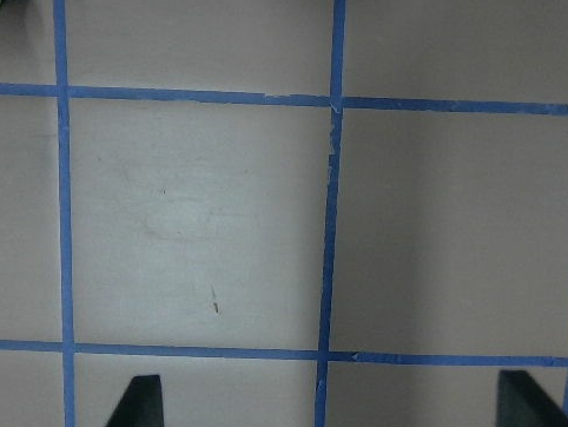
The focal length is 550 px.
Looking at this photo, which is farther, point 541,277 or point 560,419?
point 541,277

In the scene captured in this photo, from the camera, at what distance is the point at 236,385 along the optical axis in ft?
1.754

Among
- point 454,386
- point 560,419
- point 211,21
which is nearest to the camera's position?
point 560,419

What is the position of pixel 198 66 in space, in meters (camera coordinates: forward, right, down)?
(0.471, -0.074, -0.128)

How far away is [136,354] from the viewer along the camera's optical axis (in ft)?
1.730

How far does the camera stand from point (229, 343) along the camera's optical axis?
52.6cm

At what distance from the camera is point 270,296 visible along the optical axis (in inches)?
20.33

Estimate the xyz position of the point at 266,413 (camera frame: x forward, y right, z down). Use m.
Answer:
(0.541, -0.017, 0.194)

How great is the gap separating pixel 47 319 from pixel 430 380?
0.369m

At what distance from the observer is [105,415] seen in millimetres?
540

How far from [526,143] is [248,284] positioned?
0.283m

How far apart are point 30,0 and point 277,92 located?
225 mm

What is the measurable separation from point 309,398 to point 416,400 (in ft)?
0.342

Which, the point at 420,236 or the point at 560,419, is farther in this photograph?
the point at 420,236

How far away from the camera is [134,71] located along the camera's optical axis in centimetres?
47.2

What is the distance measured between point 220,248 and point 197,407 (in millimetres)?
161

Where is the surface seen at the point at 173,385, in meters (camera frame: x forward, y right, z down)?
(0.534, -0.106, 0.165)

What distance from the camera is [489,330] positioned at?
52.5 centimetres

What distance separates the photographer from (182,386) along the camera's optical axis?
0.534 m

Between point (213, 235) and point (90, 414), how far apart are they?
217 mm

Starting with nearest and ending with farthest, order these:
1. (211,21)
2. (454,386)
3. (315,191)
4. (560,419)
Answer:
1. (560,419)
2. (211,21)
3. (315,191)
4. (454,386)

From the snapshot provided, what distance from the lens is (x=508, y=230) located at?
0.504 m
